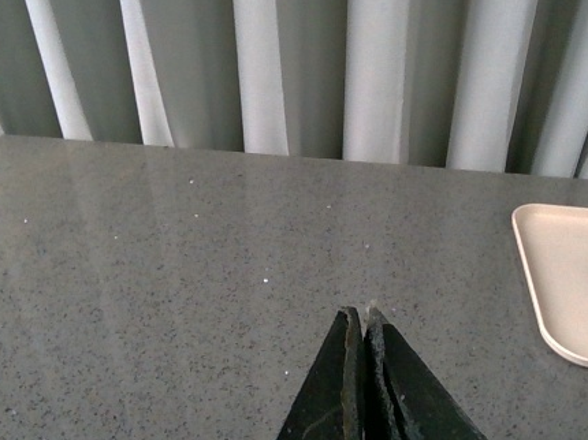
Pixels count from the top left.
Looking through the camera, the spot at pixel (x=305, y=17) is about 61 centimetres away.
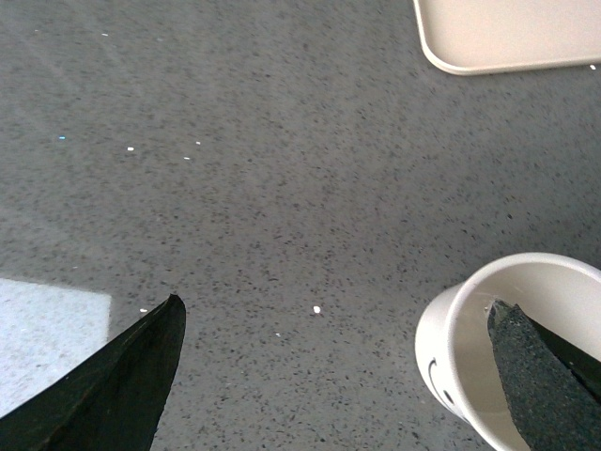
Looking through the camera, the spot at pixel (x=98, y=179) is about 30 centimetres away.
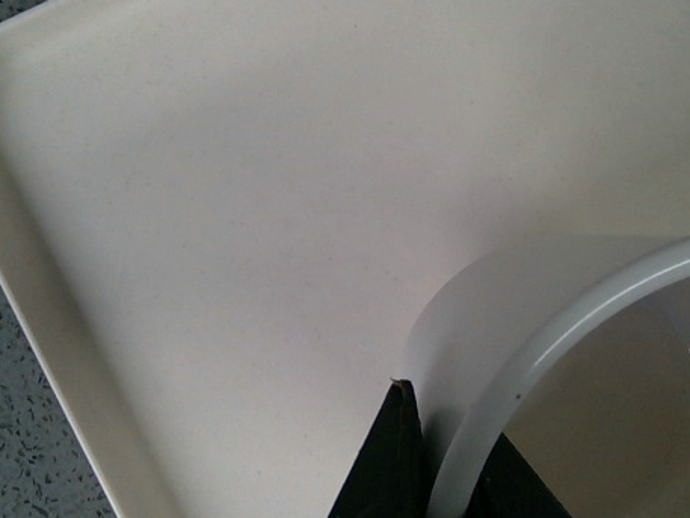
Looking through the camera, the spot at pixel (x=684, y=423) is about 16 centimetres away.
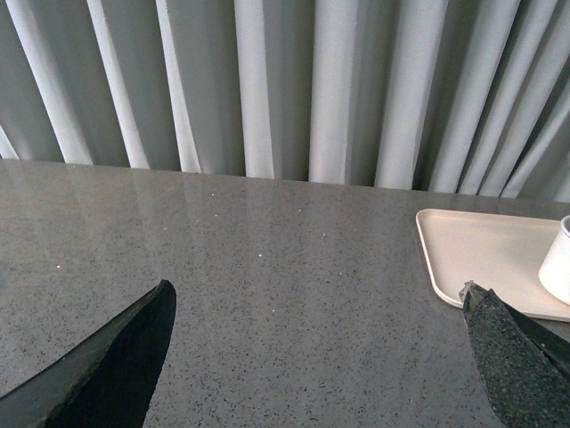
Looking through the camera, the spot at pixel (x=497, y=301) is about 9 centimetres away.
